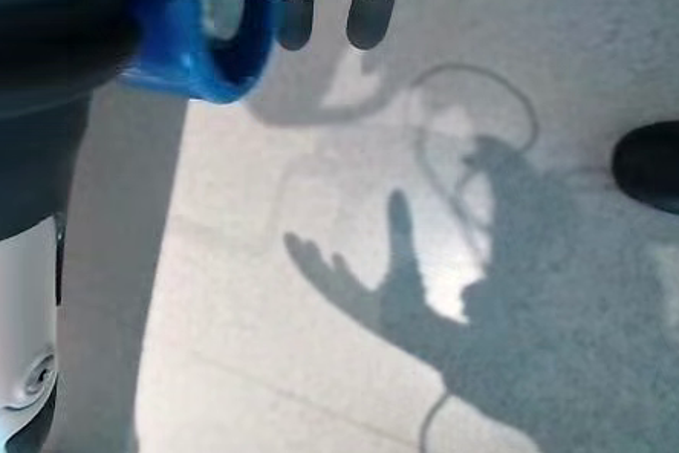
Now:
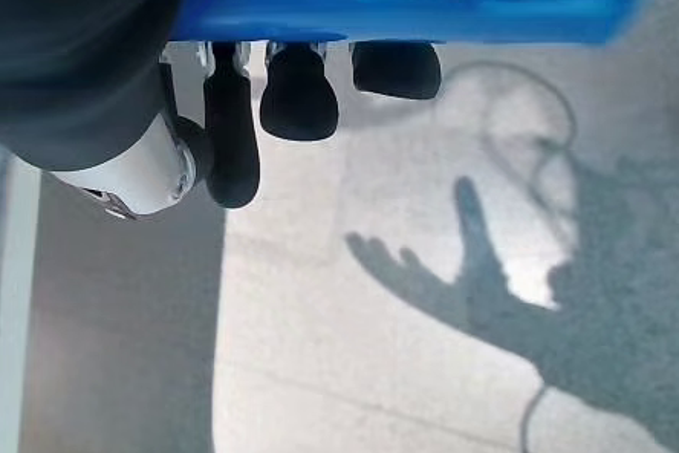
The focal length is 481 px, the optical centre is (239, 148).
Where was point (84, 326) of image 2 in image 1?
hidden
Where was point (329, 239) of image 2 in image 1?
[264, 230]
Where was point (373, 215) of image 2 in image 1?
[307, 212]
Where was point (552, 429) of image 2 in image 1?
[444, 427]
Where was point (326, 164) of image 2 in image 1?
[270, 159]
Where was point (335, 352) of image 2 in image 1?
[258, 338]
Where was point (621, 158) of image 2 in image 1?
[534, 184]
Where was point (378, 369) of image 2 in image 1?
[295, 357]
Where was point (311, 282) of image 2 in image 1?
[243, 270]
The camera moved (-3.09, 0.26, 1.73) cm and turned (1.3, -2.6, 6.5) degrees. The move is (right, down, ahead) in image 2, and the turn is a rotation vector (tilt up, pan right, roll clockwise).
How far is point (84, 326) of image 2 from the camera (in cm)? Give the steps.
Same point in image 1: hidden, so can't triangulate
Estimated depth ≈ 64.1 cm
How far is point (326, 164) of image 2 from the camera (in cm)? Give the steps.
Same point in image 1: (270, 159)
Lens distortion: small
With the camera's turn undone = (270, 159) rotated by (-1.3, 2.6, -6.5) degrees = (294, 165)
Parallax in x = 294 - 326 = -32 px
Pixels from centre = 294 - 239 = 55 px
Depth = (focal length × move right - pixels from centre × move ahead) / parallax = (481 × (-3.09) - 55 × 1.73) / (-32) = (-1486.29 - 95.15) / (-32) = -1581.44 / (-32) = 49.4 cm
